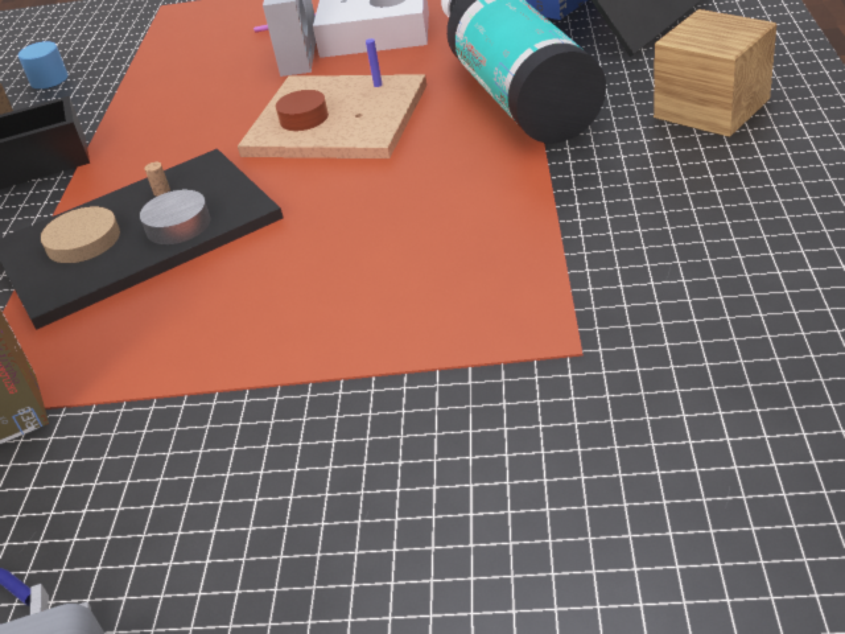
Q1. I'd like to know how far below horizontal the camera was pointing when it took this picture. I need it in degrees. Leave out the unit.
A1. 39

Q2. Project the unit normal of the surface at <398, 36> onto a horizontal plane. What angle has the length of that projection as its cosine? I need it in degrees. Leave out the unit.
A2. 0

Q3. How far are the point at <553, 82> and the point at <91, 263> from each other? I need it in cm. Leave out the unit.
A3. 31.1

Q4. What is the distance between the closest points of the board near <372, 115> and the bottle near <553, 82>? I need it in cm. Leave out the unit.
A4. 2.6

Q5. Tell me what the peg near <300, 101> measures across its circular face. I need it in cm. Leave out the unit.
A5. 3.6

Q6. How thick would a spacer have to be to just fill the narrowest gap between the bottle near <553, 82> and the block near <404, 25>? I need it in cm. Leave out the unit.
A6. 1.6

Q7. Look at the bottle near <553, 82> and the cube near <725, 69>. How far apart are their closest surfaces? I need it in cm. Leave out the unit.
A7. 3.3

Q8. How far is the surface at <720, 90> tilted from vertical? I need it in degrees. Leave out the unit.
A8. 0

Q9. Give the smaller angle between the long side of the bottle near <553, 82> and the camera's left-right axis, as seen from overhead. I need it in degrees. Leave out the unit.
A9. 71

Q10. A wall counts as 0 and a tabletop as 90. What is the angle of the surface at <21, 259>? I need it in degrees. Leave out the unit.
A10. 90

